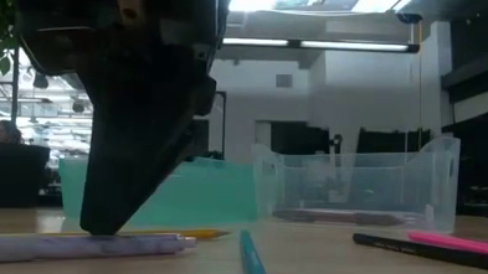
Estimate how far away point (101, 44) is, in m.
0.231
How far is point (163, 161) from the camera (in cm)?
23.0
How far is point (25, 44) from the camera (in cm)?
22.7
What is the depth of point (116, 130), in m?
0.197
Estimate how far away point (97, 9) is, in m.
0.214
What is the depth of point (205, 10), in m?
0.144
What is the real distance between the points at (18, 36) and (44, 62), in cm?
3.1
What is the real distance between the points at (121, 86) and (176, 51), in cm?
3.1
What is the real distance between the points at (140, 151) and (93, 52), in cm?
8.3
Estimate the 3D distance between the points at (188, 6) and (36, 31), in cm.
11.3
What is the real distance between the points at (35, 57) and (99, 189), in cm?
10.1
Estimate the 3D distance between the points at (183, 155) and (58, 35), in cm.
9.6
